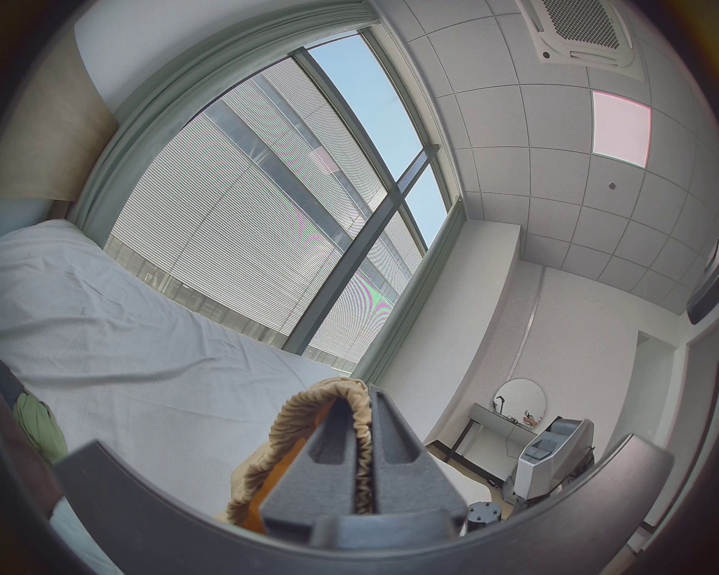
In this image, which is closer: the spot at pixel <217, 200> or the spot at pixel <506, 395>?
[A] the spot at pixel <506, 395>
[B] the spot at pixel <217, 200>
[B]
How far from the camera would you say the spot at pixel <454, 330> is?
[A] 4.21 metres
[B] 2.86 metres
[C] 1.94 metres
[C]
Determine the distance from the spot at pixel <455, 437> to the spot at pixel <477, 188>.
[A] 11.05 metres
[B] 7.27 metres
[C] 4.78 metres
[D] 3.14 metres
[D]
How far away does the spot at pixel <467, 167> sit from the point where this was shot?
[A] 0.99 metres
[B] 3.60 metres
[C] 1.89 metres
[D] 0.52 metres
[C]
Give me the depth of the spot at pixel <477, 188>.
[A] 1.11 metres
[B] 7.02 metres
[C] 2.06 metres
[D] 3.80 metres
[C]
